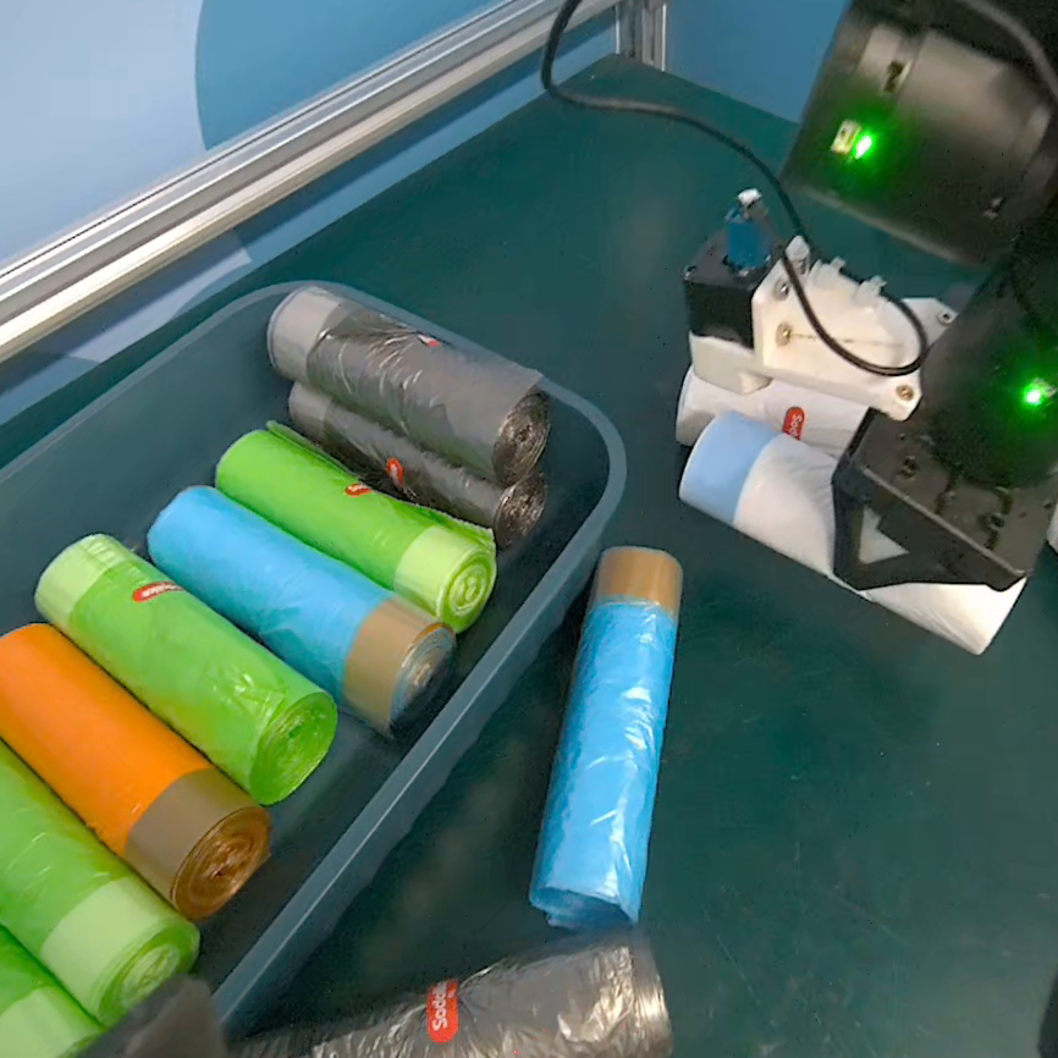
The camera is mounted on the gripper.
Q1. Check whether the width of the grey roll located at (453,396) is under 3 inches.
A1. yes

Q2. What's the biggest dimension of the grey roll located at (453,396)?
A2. 5.8 inches

